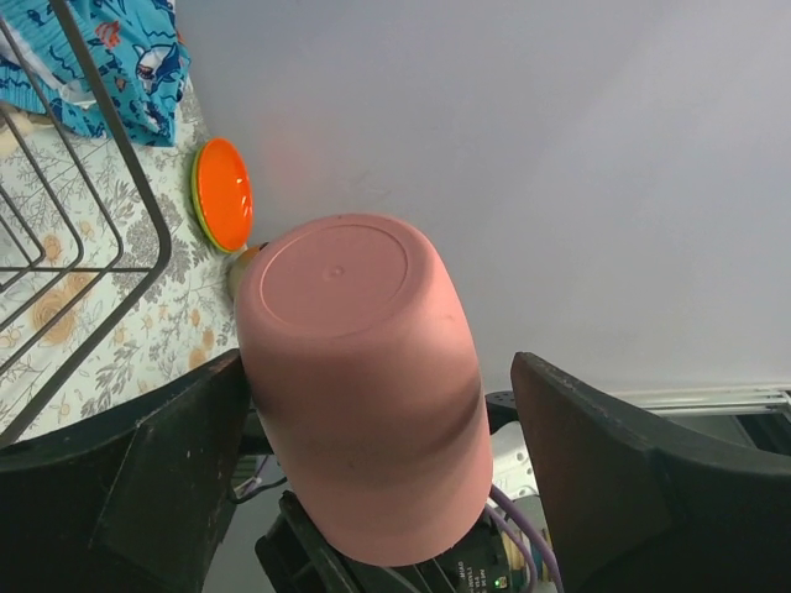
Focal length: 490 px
Query: From the rack at (29, 271), is the gripper toward the left or right edge of the image?
(a) left
(b) right
Result: b
Query: relative to the pink cup, is the rack at (29, 271) down or up in the photo
(a) up
(b) down
Result: a
Query: Across the image, toward the rack at (29, 271), which way does the pink cup need to go? Left or right?
(a) right
(b) left
Result: b
Query: With respect to the camera, is the rack at (29, 271) moved farther or closer when it's brought to the pink cup?
(a) farther
(b) closer
Result: b
